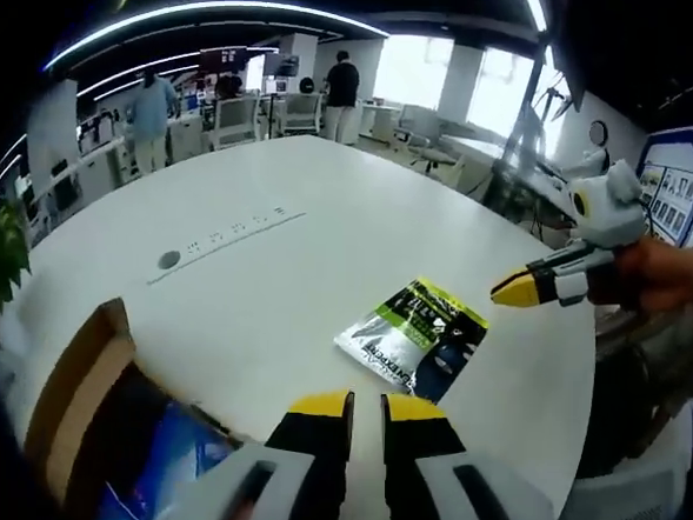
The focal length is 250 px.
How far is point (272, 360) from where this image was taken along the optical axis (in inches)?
8.66

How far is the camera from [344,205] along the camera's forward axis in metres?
0.478

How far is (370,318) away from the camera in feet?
0.891

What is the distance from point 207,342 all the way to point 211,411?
0.076m

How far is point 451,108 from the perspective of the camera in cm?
342.4

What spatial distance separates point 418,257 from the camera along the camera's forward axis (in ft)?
1.224

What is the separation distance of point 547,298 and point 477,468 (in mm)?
191

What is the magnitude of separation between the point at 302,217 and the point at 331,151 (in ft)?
1.544

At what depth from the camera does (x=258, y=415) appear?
0.573ft

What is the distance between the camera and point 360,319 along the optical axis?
27.0 cm

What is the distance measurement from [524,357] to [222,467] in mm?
330

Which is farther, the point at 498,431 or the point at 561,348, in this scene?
the point at 561,348

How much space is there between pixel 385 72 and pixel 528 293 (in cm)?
513.3

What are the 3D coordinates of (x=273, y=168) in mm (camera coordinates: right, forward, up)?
(-196, 611, 243)

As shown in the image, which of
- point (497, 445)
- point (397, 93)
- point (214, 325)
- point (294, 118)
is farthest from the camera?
point (397, 93)

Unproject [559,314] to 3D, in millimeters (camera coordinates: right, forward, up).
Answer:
(363, 301, -88)

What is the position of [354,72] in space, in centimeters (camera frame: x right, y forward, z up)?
(4.1, 242.5, 232.9)

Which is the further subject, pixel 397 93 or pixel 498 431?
pixel 397 93

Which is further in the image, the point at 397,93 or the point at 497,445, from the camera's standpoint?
the point at 397,93

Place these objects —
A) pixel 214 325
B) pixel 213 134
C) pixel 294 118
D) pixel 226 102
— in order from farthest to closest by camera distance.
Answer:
pixel 294 118
pixel 213 134
pixel 226 102
pixel 214 325

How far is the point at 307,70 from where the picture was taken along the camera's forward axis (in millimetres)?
4127

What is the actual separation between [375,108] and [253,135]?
2.297m

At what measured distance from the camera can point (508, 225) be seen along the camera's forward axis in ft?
1.764
